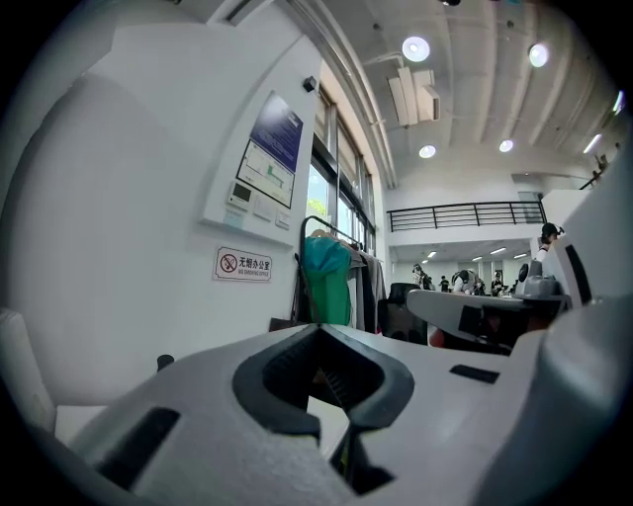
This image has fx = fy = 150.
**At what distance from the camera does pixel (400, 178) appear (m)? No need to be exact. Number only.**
4.7

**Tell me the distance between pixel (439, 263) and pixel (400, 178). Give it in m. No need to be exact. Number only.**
3.7

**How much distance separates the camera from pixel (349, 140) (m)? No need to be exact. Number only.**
3.2

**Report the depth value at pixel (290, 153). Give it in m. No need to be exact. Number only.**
0.7

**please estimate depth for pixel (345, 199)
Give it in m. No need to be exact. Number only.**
2.3

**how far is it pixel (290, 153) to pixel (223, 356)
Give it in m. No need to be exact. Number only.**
0.9

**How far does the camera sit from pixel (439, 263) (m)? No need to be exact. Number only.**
5.1

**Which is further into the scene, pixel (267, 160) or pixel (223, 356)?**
pixel (267, 160)

